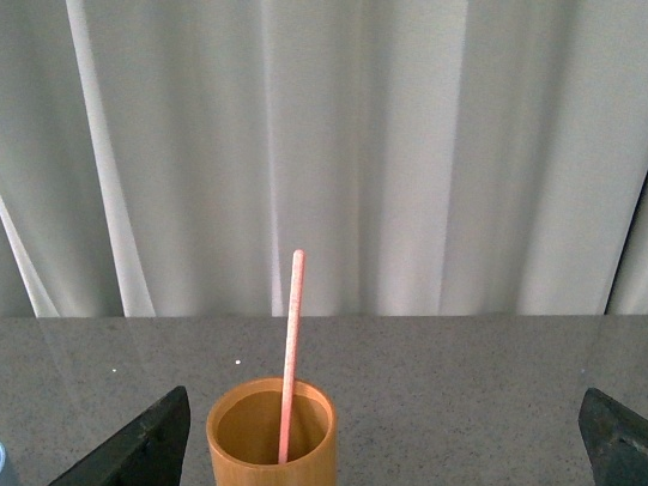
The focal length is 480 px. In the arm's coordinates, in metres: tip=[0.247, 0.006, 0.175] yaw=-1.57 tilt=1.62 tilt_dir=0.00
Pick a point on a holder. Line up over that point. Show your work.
Holder: pixel (273, 480)
Spot straight below the gripper: below the image
Offset right in the image ≈ -0.048 m
Offset up in the image ≈ 0.117 m
Image right, in the arm's axes = (cos(yaw), sin(yaw)) = (cos(-1.57), sin(-1.57)) = (0.001, -1.000)
Image up, in the arm's axes = (-sin(yaw), cos(yaw)) = (1.000, 0.001)
Move = offset right * image right + offset up * image up = -0.048 * (0.001, -1.000) + 0.117 * (1.000, 0.001) = (0.117, 0.048) m
New position = tip + move = (0.247, 0.006) + (0.117, 0.048) = (0.364, 0.054) m
Length of the move = sqrt(0.117^2 + 0.048^2) = 0.126 m
Lined up already (within 0.02 m)? 0.126 >= 0.02, so no
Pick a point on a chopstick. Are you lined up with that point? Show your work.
Chopstick: pixel (290, 352)
Spot straight below the gripper: below the image
Offset right in the image ≈ -0.042 m
Offset up in the image ≈ 0.192 m
Image right, in the arm's axes = (cos(yaw), sin(yaw)) = (cos(-1.57), sin(-1.57)) = (0.001, -1.000)
Image up, in the arm's axes = (-sin(yaw), cos(yaw)) = (1.000, 0.001)
Move = offset right * image right + offset up * image up = -0.042 * (0.001, -1.000) + 0.192 * (1.000, 0.001) = (0.192, 0.042) m
New position = tip + move = (0.247, 0.006) + (0.192, 0.042) = (0.439, 0.048) m
Length of the move = sqrt(0.192^2 + 0.042^2) = 0.197 m
Lined up (within 0.02 m)? 0.197 >= 0.02, so no
